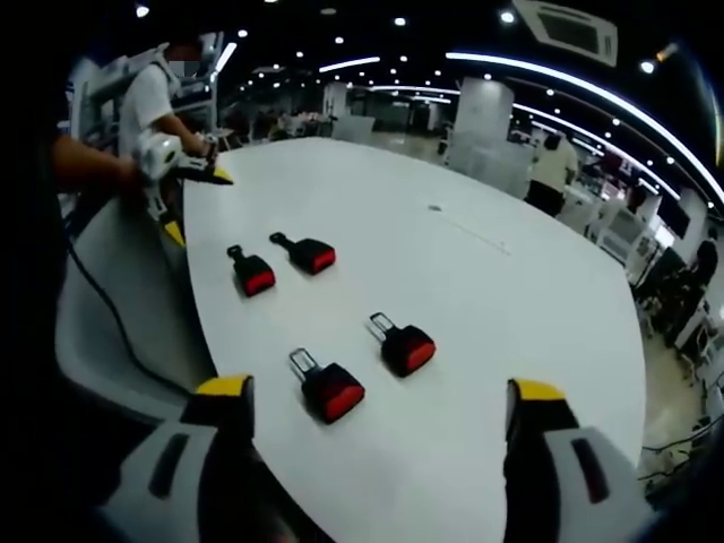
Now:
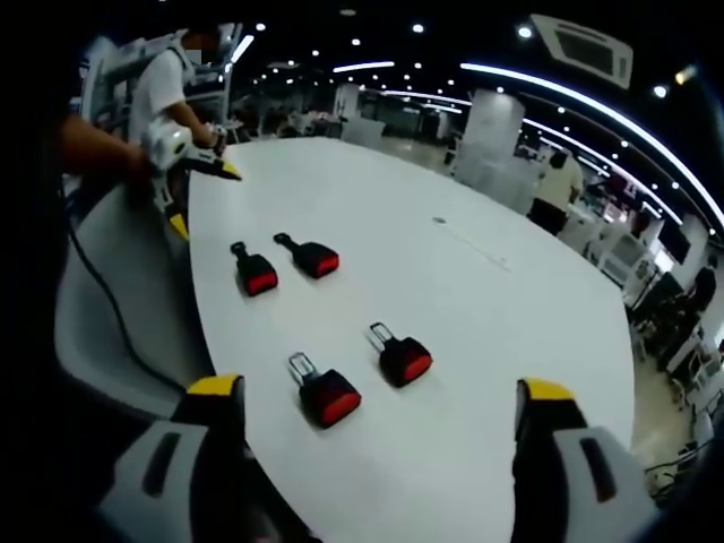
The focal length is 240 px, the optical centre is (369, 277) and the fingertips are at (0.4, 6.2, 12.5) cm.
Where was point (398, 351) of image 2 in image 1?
[400, 340]
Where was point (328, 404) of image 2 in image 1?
[331, 399]
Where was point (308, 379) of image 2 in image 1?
[309, 374]
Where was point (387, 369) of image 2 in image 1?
[390, 359]
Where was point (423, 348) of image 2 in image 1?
[426, 336]
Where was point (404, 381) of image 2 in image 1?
[407, 371]
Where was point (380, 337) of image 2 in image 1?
[381, 327]
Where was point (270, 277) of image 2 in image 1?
[268, 277]
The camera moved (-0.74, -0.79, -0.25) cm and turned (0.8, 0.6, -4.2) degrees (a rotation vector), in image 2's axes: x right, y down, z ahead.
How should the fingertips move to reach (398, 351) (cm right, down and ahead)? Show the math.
In image 1: (400, 340)
Lens distortion: small
With the camera's turn undone = (400, 340) rotated by (-0.8, -0.6, 4.2) degrees = (393, 346)
Disparity in x = 393 − 398 = -5 px, too small to triangulate
Depth by eye ≈ 25.7 cm
Right of the camera ≈ 3.3 cm
Down from the camera ≈ 8.3 cm
From the fingertips = (right, down, depth) − fingertips = (3.3, 8.3, 25.7) − (0.4, 6.2, 12.5) = (2.9, 2.1, 13.2) cm
Would the fingertips close on that exact spot? no
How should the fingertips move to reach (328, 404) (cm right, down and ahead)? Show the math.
In image 1: (331, 399)
Lens distortion: too large to triangulate
Depth by eye ≈ 19.5 cm
Right of the camera ≈ -3.8 cm
Down from the camera ≈ 11.7 cm
From the fingertips = (right, down, depth) − fingertips = (-3.8, 11.7, 19.5) − (0.4, 6.2, 12.5) = (-4.2, 5.5, 7.0) cm
Would the fingertips close on that exact spot? no
